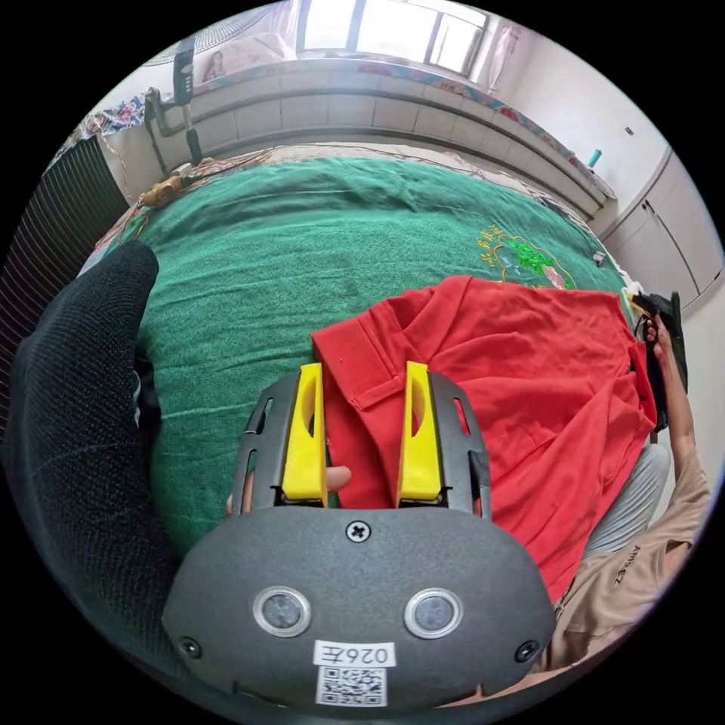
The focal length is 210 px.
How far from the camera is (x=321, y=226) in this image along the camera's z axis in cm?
25.2

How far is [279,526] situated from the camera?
0.147 feet

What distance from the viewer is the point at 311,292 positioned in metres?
0.209

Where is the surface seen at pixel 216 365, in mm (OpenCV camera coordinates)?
(-144, -4, 176)

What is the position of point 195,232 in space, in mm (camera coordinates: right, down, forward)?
(-275, -220, 235)

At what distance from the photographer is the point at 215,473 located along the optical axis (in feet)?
0.484

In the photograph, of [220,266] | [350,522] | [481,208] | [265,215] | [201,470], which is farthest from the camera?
[481,208]

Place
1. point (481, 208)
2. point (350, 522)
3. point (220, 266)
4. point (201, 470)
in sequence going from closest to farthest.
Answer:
point (350, 522) → point (201, 470) → point (220, 266) → point (481, 208)

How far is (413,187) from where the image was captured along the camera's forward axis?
29.7 centimetres

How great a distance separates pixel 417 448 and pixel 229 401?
17.1cm

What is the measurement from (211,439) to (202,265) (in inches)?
8.72

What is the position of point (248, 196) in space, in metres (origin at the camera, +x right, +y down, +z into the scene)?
(-0.192, -0.282, 0.247)

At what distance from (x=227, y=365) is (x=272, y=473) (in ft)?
0.507

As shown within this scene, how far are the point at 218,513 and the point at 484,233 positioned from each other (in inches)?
20.91

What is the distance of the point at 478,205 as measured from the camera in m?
0.312

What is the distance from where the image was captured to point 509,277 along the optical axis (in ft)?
0.882

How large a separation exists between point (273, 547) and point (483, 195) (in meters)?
0.584

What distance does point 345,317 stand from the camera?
0.668 ft

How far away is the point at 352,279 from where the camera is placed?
0.219m

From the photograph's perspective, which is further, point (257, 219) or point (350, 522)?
point (257, 219)

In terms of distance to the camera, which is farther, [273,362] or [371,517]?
[273,362]

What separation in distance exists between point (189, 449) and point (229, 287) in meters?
0.177

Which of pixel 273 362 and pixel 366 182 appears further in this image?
pixel 366 182
